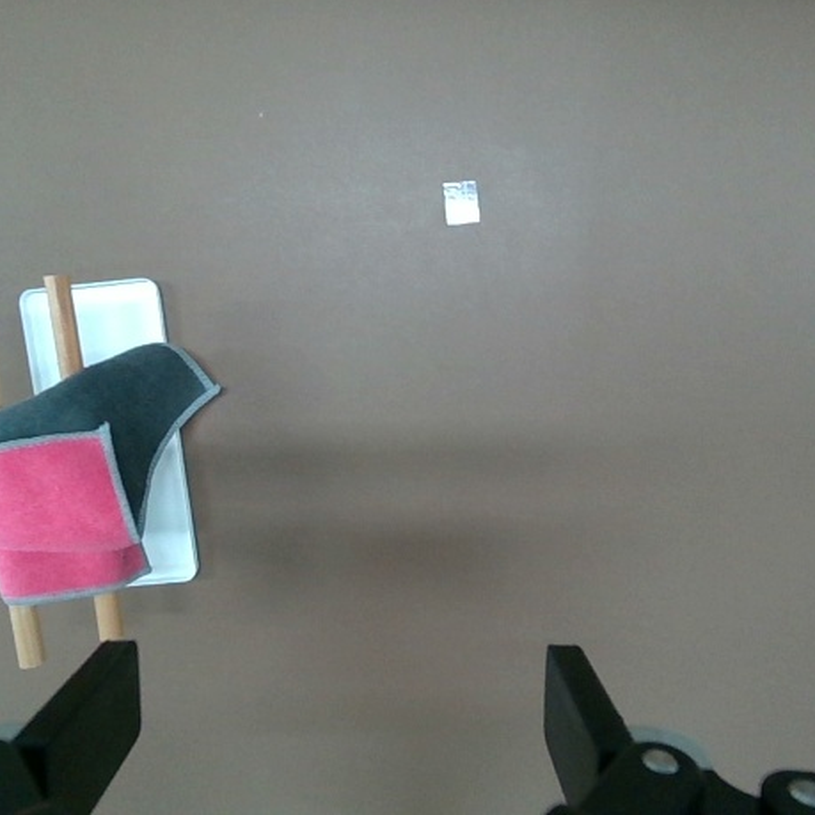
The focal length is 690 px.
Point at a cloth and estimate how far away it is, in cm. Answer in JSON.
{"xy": [50, 473], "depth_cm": 40.6}
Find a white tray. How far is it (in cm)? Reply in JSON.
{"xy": [118, 313], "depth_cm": 52.0}
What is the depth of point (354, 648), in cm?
55.9
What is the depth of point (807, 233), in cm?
50.9
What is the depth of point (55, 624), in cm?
56.0
